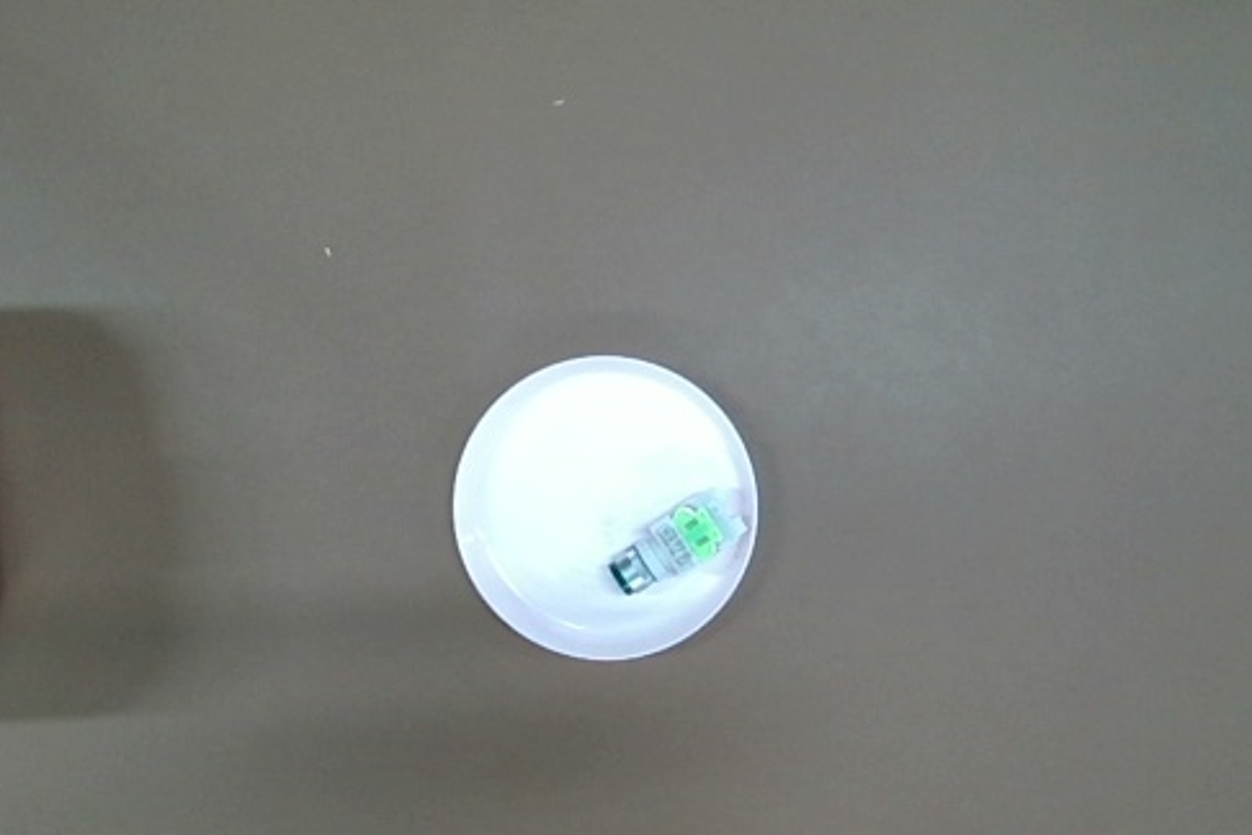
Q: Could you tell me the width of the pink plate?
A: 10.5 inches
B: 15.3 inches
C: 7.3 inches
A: C
